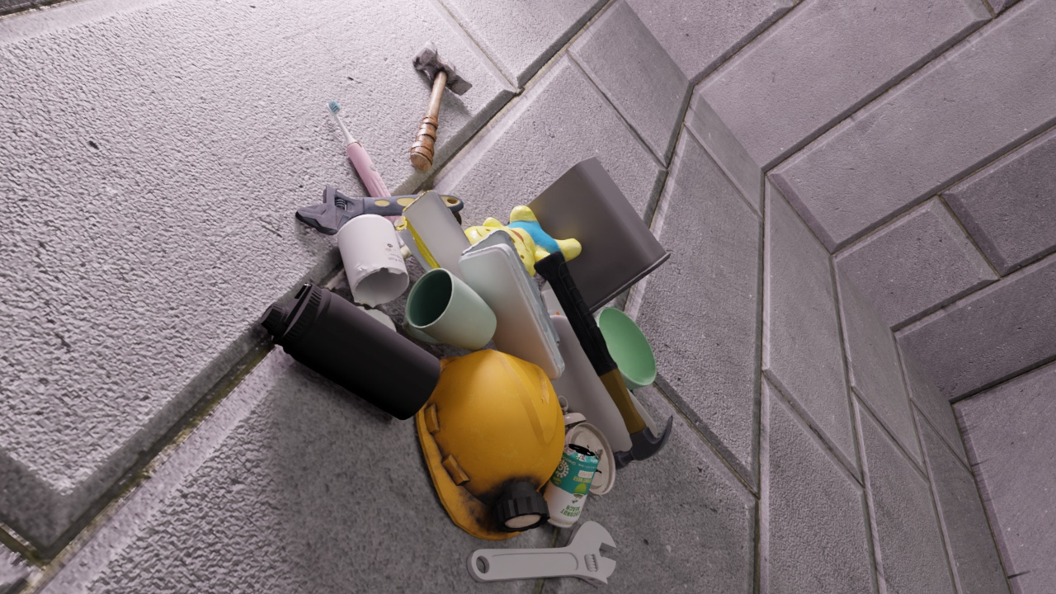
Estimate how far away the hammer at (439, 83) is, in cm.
132.7
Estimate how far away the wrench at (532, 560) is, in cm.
97.7
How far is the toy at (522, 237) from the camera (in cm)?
122.5
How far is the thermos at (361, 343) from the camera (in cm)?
86.6
